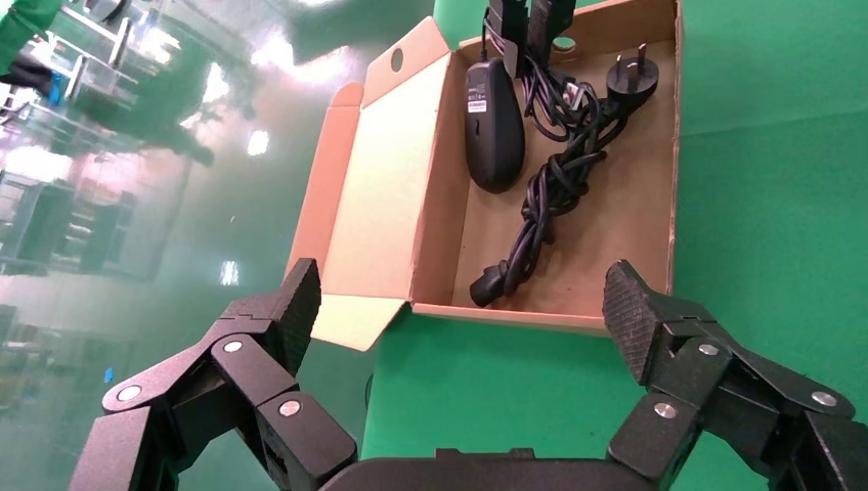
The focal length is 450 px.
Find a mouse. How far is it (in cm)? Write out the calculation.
Position in the image: (492, 115)
Edge pixels: (492, 58), (496, 192)
Apparent size = √((496 - 492)² + (192 - 58)²) = 134 px
Real size ≈ 10.9 cm
Depth = focal length · real size / apparent size = 450 · 10.9 / 134 = 36.6 cm
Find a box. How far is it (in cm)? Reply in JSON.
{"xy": [405, 230], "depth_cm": 38.6}
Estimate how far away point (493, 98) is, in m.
0.36
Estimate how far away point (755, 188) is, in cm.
28.4
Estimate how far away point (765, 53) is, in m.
0.30
